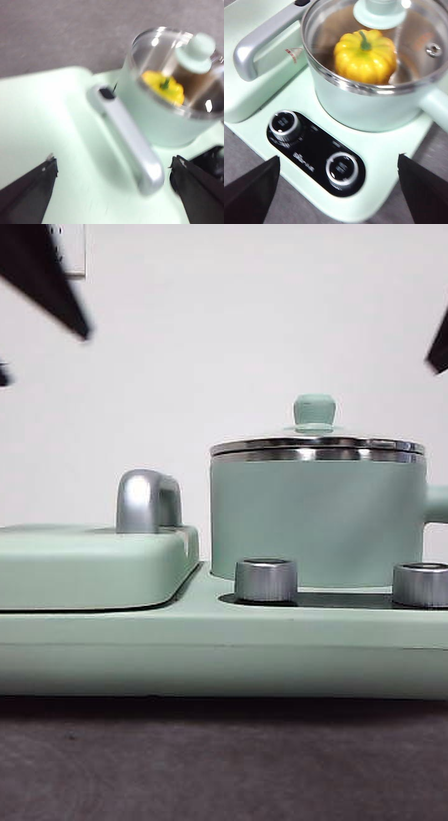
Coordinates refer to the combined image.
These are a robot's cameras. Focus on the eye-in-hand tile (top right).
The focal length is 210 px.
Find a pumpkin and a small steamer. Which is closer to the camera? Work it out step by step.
Pumpkin: pixel (365, 56), depth ≈ 25.0 cm
Small steamer: pixel (371, 105), depth ≈ 20.1 cm
Depths: 20.1 < 25.0
Closer: small steamer
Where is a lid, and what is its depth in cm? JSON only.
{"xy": [381, 14], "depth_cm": 19.3}
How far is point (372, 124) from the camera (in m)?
0.238
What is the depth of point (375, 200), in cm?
21.6
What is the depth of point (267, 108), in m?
0.277
